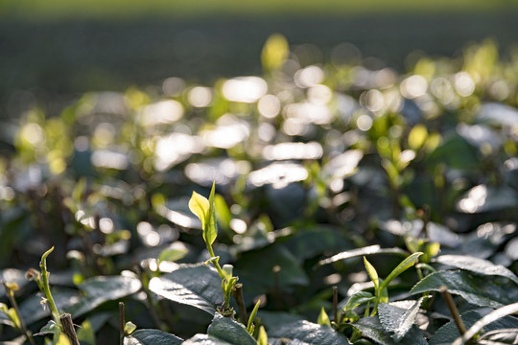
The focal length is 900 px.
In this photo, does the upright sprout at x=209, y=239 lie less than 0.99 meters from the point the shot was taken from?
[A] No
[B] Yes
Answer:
B
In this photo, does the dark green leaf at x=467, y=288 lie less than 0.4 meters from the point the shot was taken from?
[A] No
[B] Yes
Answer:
A
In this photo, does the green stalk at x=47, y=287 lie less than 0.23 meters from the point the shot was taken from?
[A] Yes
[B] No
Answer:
B
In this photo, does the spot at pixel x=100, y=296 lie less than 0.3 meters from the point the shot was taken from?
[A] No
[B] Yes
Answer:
A
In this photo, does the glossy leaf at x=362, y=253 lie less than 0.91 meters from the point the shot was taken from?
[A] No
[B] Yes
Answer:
B
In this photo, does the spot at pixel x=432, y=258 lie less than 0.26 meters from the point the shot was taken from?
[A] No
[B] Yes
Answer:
A
